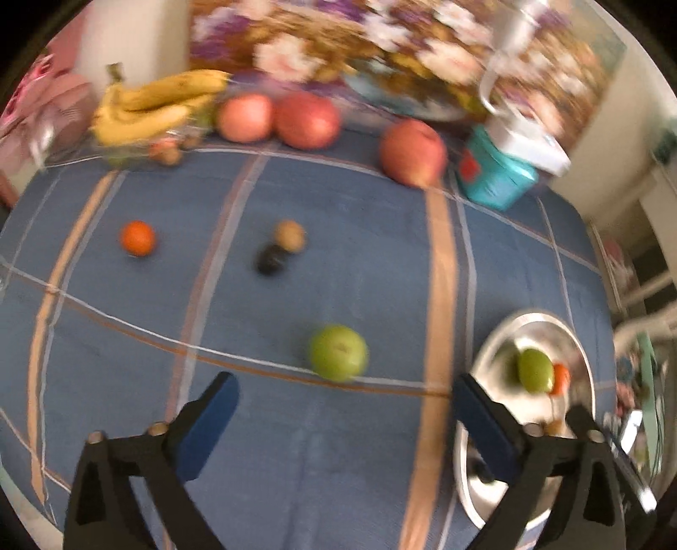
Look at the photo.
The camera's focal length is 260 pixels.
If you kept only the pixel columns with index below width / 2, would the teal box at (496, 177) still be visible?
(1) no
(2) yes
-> 1
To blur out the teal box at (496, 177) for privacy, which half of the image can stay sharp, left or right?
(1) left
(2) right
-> 1
